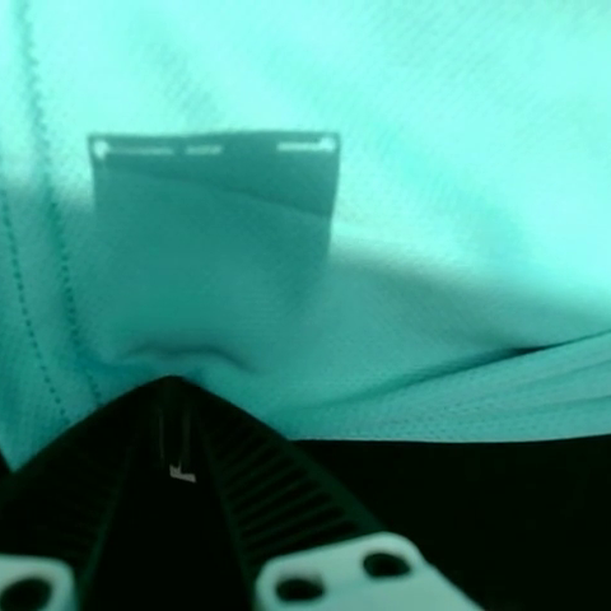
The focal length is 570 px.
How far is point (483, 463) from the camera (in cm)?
13.9
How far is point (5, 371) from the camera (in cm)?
11.8
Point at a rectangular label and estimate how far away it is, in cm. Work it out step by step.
Position in the image: (215, 178)
Edges: (80, 253), (327, 253)
Span in the image = 327 - 80 = 247 px
Actual span: about 4.8 cm
Distance from the camera = focal length * actual span / span in the image = 570 * 4.8 / 247 = 11.1 cm
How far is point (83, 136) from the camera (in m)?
0.103
